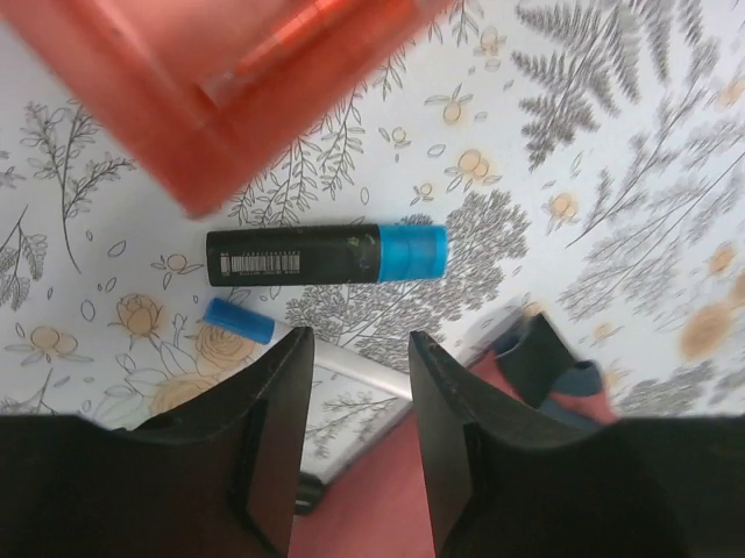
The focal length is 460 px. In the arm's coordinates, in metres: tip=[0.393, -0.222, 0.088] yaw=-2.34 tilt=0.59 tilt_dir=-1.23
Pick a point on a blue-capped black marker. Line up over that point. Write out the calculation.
Blue-capped black marker: at (350, 252)
Spot straight below the gripper: (324, 280)
Offset right in the image ~ 0.012 m
Offset up in the image ~ 0.012 m
Image right, in the arm's axes = (cos(yaw), sin(yaw)) = (cos(-2.34), sin(-2.34)) = (-0.696, -0.718)
Image up, in the arm's axes = (-sin(yaw), cos(yaw)) = (0.718, -0.696)
Move = offset right * image right + offset up * image up = 0.012 * (-0.696, -0.718) + 0.012 * (0.718, -0.696) = (0.000, -0.017) m
Target = tip + move = (0.393, -0.222) + (0.000, -0.017) = (0.393, -0.239) m
Distance to move = sqrt(0.000**2 + (-0.017)**2) = 0.017 m
Lined up before the move (within 0.02 m)? 0.017 < 0.02, so yes
